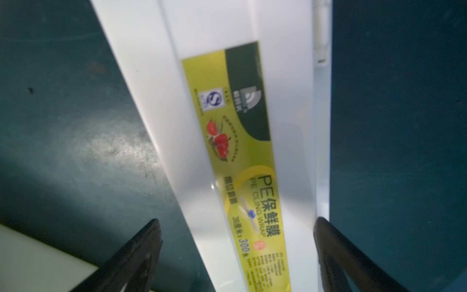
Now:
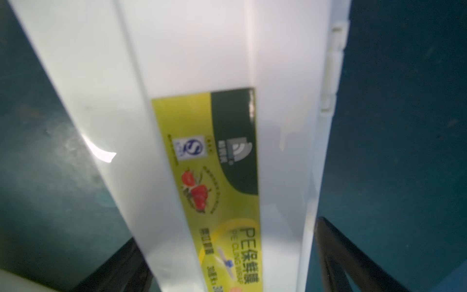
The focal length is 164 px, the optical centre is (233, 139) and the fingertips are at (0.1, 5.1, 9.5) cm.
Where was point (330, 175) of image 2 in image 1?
[350, 141]
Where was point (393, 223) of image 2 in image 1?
[414, 195]
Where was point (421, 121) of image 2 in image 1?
[440, 85]
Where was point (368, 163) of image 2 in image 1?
[388, 128]
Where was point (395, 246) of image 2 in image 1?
[416, 222]
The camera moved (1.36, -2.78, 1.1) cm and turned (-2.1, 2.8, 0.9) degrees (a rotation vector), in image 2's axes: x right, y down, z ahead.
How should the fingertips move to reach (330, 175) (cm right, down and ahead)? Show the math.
Same point in image 1: (350, 141)
Lens distortion: small
Corrected for the turn = (350, 141) rotated by (2.1, -2.8, -0.9) degrees = (338, 133)
Disparity in y = 133 − 175 = -42 px
Pixels from centre = 133 − 139 = -6 px
Depth = (focal length × move down − pixels from centre × move ahead) ÷ disparity = (164 × (-2.78) − (-6) × 1.1) ÷ (-42) = (-455.92 − (-6.6)) ÷ (-42) = -449.32 ÷ (-42) = 10.7 cm
Right of the camera ≈ 6.4 cm
Down from the camera ≈ 2.2 cm
Offset = (right, down, depth) − fingertips = (6.4, 2.2, 10.7) − (0.1, 5.1, 9.5) = (6.3, -2.9, 1.2) cm
Between the fingers? no
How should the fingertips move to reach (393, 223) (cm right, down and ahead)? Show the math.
Same point in image 1: (414, 195)
Lens distortion: small
Corrected for the turn = (414, 195) rotated by (2.1, -2.8, -0.9) degrees = (396, 183)
Disparity in y = 183 − 223 = -40 px
Pixels from centre = 183 − 139 = 44 px
Depth = (focal length × move down − pixels from centre × move ahead) ÷ disparity = (164 × (-2.78) − 44 × 1.1) ÷ (-40) = (-455.92 − 48.4) ÷ (-40) = -504.32 ÷ (-40) = 12.6 cm
Right of the camera ≈ 12.4 cm
Down from the camera ≈ 6.1 cm
Offset = (right, down, depth) − fingertips = (12.4, 6.1, 12.6) − (0.1, 5.1, 9.5) = (12.3, 1.0, 3.1) cm
Between the fingers? no
